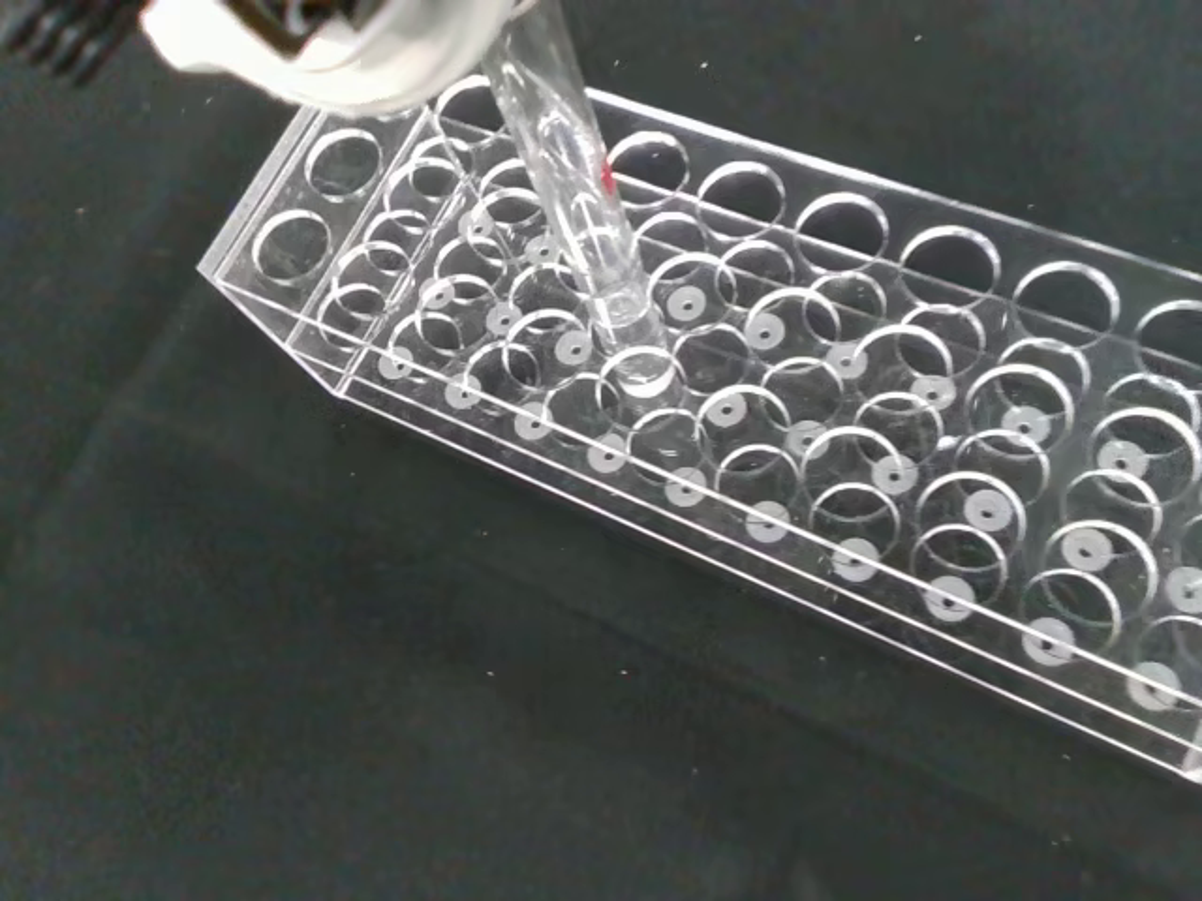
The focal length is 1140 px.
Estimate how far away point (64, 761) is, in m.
0.316
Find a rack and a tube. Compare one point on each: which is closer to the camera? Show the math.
Rack: pixel (754, 453), depth ≈ 30.4 cm
Tube: pixel (581, 207), depth ≈ 23.4 cm
Compare the depths: 23.4 < 30.4
Closer: tube
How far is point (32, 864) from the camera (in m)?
0.307
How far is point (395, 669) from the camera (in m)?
0.306
